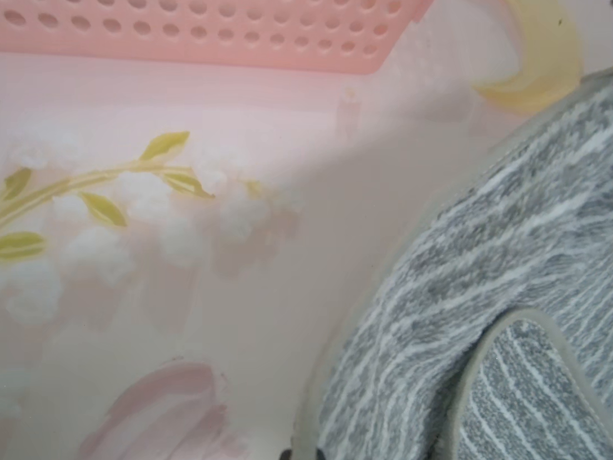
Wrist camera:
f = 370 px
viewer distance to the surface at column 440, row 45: 0.29 m
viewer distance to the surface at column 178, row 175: 0.21 m
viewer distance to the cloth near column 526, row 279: 0.16 m
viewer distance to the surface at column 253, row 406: 0.18 m
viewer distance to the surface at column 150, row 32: 0.21 m
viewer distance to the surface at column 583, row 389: 0.19 m
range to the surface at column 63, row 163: 0.20 m
